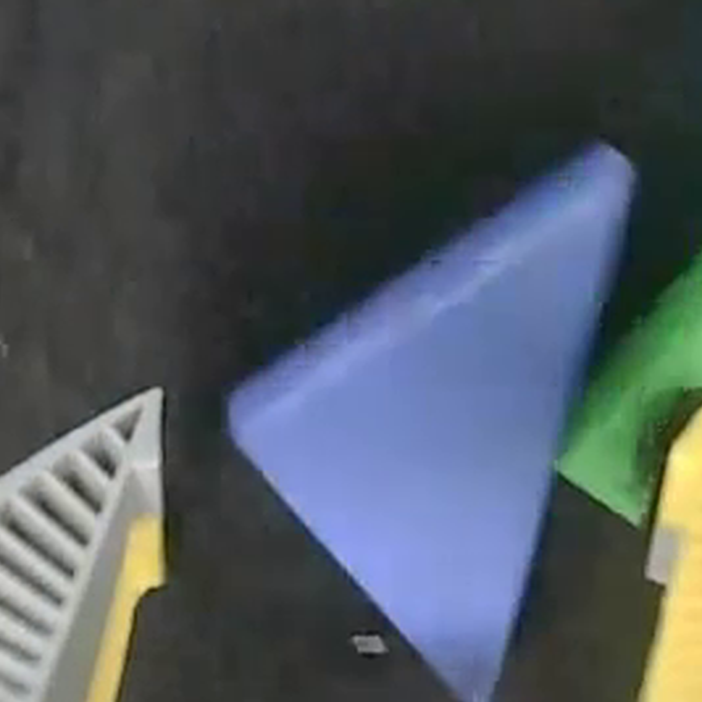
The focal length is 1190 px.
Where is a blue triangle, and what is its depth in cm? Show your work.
Location: (406, 429)
Edges: (282, 359), (558, 437)
Apparent size = √((558 - 282)² + (437 - 359)²) = 287 px
Real size ≈ 2.8 cm
Depth = focal length × real size / apparent size = 1190 × 2.8 / 287 = 11.6 cm
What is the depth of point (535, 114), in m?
0.112
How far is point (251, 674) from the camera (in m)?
0.139
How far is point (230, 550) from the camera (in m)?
0.132
